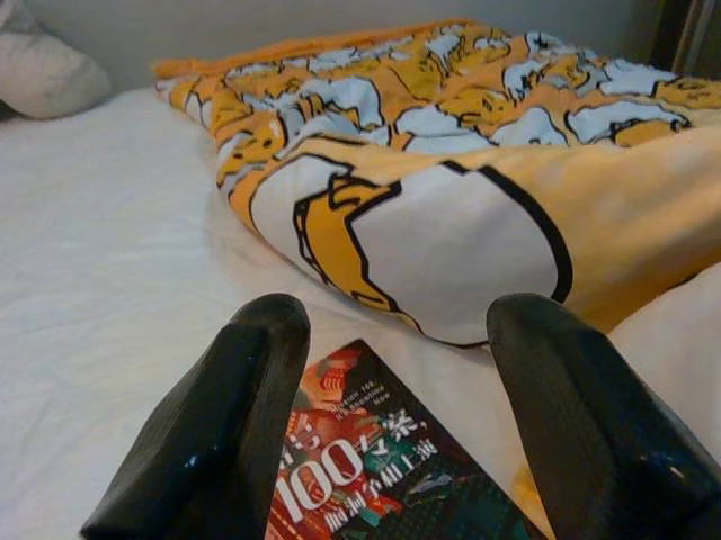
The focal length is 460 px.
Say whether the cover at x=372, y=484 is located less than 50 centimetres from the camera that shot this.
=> yep
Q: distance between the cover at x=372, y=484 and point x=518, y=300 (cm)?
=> 15.4 centimetres
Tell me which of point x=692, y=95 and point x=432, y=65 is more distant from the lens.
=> point x=432, y=65
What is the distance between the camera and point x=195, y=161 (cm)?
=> 63.0 centimetres
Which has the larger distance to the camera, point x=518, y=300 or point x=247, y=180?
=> point x=247, y=180
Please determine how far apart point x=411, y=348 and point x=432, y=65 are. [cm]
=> 59.9 centimetres
